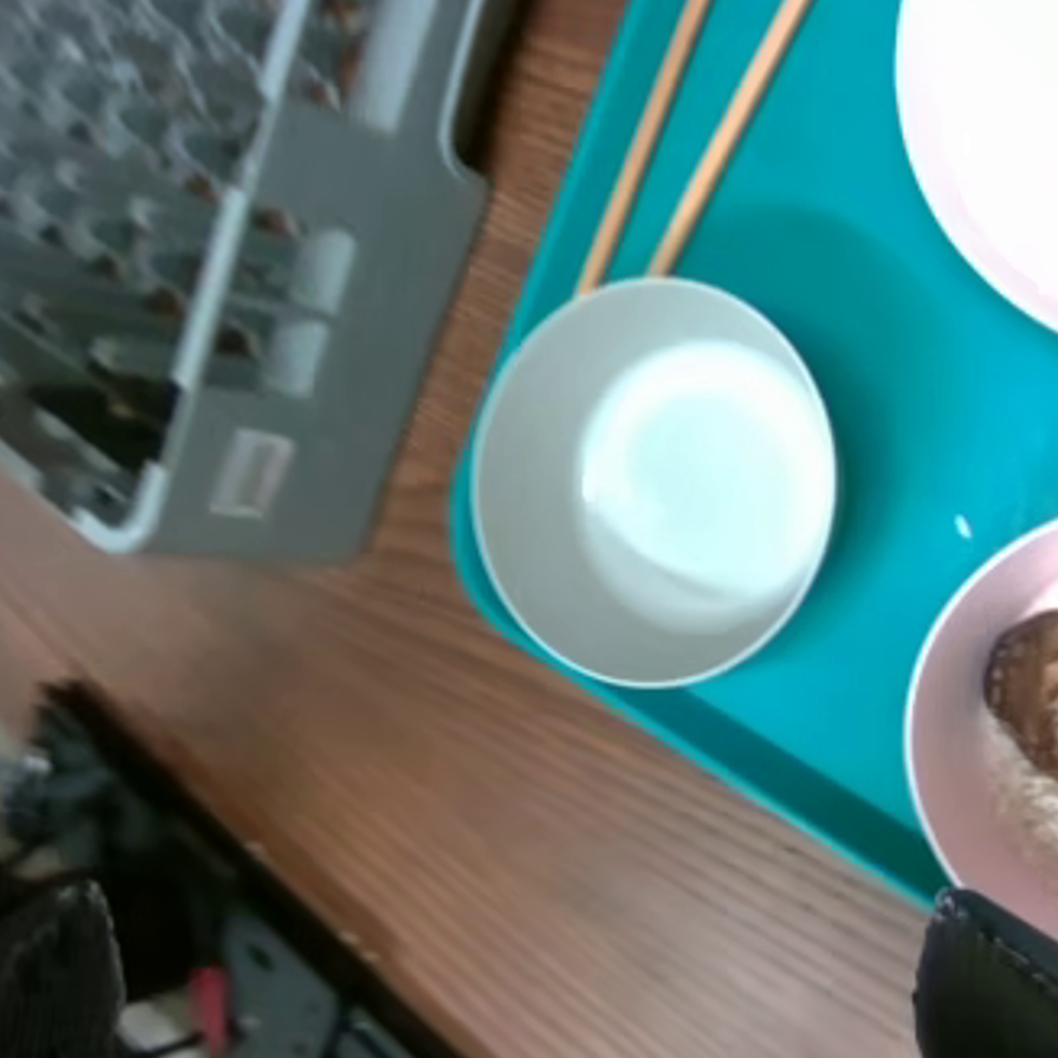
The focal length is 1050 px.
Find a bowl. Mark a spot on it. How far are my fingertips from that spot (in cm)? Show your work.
Where the fingertips would meet: pixel (509, 947), depth ≈ 9.5 cm
Bowl: pixel (655, 464), depth ≈ 35.2 cm
Forward = object depth - fingertip depth = 35.2 - 9.5 = 25.7 cm
Right of the fingertips ≈ 4.8 cm
Down from the fingertips ≈ -6.8 cm
Total distance = √(forward² + right² + down²) = √(25.7² + 4.8² + (-6.8)²) = 27.0 cm
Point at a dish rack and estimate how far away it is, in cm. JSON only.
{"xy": [121, 195], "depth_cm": 50.0}
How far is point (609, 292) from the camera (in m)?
0.312
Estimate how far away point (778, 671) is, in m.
0.336
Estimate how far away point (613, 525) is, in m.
0.360
